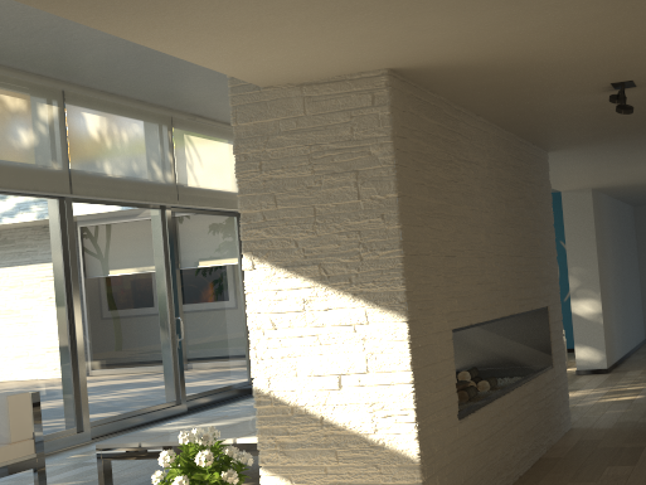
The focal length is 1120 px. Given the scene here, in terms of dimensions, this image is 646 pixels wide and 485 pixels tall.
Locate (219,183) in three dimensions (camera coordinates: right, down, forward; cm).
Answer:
(-111, -64, 1211)

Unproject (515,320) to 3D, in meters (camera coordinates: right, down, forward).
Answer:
(1.29, 0.52, 7.45)

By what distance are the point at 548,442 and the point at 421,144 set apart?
2.87 meters

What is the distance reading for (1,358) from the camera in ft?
27.8

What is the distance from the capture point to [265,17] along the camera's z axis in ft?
11.3

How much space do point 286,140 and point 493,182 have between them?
184 centimetres

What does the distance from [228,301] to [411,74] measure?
8252 mm

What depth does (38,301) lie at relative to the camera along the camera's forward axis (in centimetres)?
898

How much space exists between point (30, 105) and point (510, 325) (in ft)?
14.0

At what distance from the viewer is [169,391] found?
10973mm

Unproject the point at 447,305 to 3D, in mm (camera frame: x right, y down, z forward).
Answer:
(552, 279, 4926)

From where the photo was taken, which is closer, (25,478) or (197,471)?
(197,471)

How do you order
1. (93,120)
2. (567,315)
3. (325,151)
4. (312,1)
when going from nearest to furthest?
(312,1), (325,151), (93,120), (567,315)

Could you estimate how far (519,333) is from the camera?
744cm

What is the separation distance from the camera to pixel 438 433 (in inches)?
182

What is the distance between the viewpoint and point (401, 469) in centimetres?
437

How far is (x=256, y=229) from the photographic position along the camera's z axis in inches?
181

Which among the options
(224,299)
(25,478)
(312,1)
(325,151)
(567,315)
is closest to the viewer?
(312,1)

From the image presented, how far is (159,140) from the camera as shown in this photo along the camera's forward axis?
11.0 m

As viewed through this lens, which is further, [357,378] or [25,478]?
[25,478]

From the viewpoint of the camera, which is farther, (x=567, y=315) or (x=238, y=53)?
(x=567, y=315)

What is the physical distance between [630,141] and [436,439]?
3.81m

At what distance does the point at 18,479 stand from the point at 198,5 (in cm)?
523
